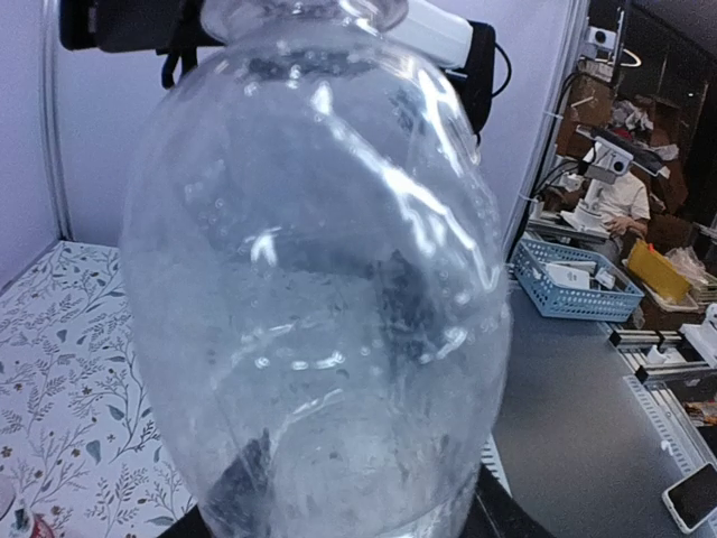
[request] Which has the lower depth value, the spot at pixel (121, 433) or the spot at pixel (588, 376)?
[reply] spot at pixel (121, 433)
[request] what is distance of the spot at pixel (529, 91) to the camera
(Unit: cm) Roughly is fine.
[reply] 63
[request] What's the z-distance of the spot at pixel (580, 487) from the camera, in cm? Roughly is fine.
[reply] 38
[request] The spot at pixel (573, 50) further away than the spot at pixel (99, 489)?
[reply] yes
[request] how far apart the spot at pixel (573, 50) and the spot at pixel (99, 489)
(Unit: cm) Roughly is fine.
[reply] 99
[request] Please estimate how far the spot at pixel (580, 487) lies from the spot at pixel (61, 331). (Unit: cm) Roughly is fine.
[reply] 78
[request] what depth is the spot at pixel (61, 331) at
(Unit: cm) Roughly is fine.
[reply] 47
